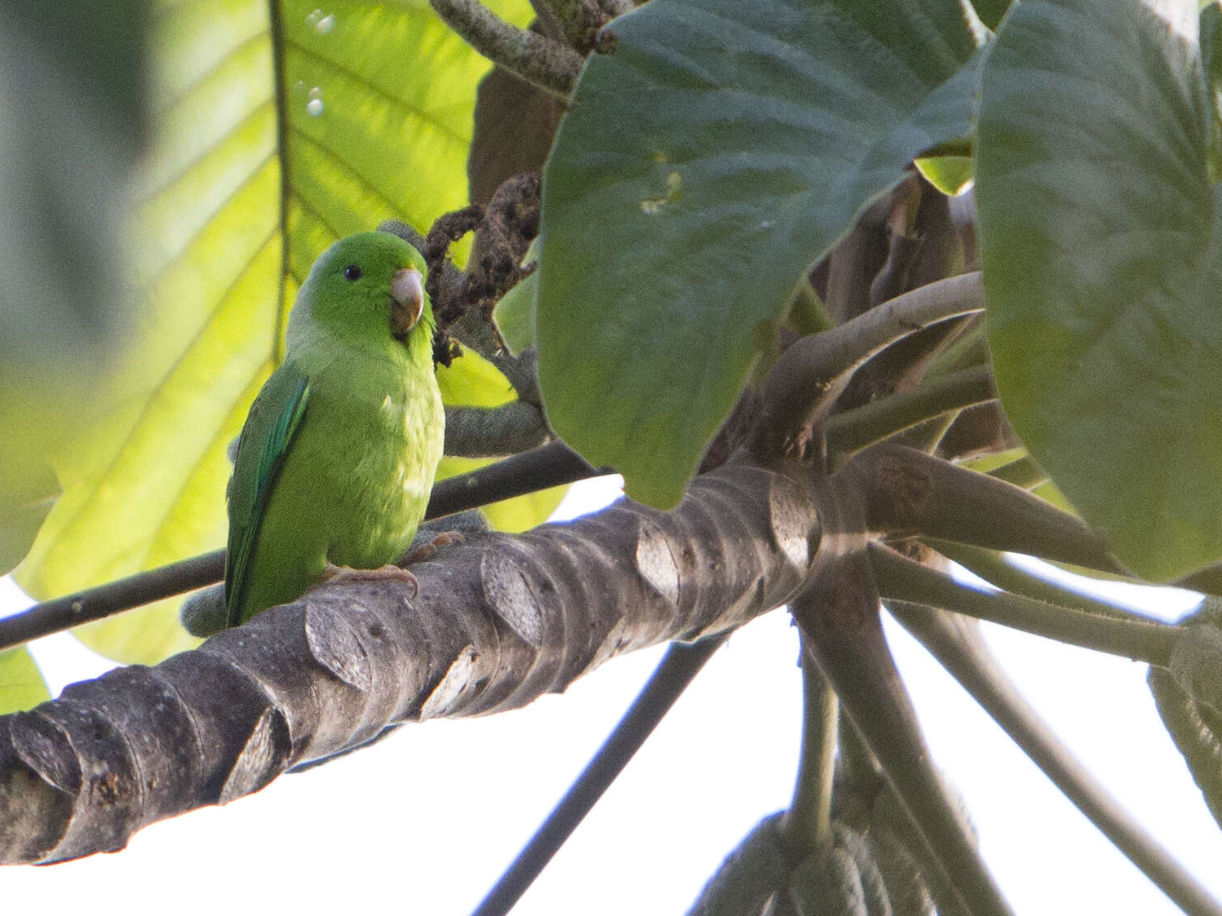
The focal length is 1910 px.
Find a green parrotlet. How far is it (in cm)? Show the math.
Pixel: (338, 431)
Edge pixels: (281, 603), (397, 240)
Size in the image = √((397 - 281)² + (603 - 240)²) = 381 px
Actual size ≈ 10.0 cm
Distance = focal length · actual size / size in the image = 1910 · 10.0 / 381 = 50.1 cm
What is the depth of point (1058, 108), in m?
0.333
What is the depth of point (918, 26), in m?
0.380
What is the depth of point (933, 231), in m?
0.516
